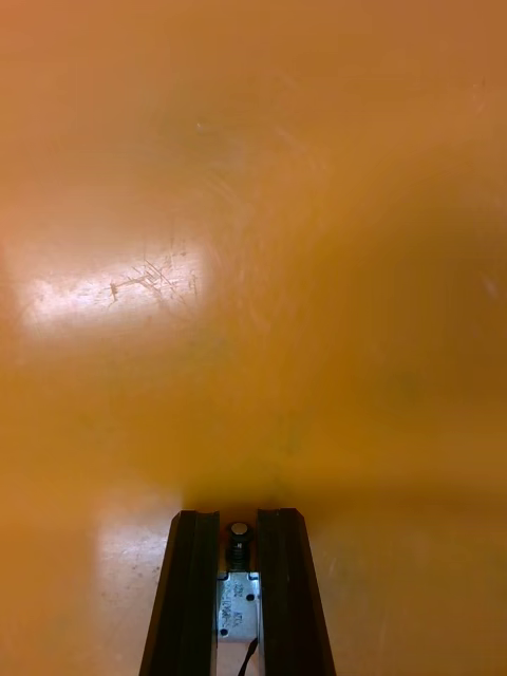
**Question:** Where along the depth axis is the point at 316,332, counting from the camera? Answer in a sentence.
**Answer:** Relative to the camera, the point at 316,332 sits at a depth of 9 centimetres.

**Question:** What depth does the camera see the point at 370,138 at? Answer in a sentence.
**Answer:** The distance from the camera to the point at 370,138 is 9 centimetres.

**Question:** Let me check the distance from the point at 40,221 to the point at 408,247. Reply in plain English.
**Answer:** Straight-line distance, the point at 40,221 to the point at 408,247: 8 centimetres.

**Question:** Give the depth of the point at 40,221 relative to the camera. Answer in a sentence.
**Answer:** The point at 40,221 sits 9 centimetres from the camera.

